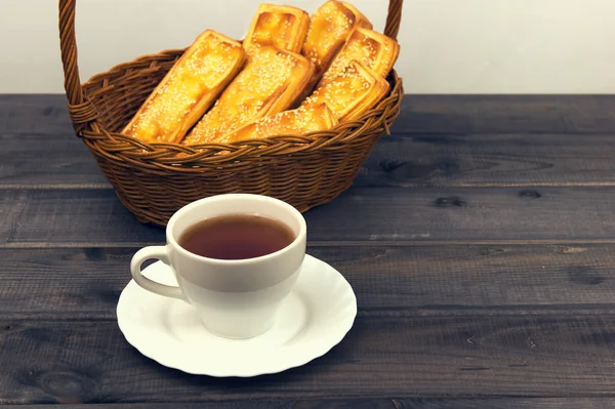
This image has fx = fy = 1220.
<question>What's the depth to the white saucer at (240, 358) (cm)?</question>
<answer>The depth is 73.5 centimetres.</answer>
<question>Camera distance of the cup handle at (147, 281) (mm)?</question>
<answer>758 millimetres, roughly.</answer>
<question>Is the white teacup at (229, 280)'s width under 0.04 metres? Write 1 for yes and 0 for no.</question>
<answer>0</answer>
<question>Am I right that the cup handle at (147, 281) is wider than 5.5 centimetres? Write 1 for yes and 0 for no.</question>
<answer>0</answer>
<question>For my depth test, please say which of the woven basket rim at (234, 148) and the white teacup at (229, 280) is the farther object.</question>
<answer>Looks like the woven basket rim.</answer>
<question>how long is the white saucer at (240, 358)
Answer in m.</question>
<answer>Around 0.143 metres long.</answer>
